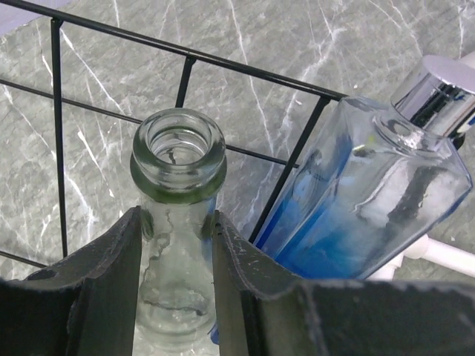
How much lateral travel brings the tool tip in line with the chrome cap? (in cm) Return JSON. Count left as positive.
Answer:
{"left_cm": -11.0}
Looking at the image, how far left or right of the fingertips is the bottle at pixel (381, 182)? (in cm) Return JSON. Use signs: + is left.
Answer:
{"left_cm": -9.6}
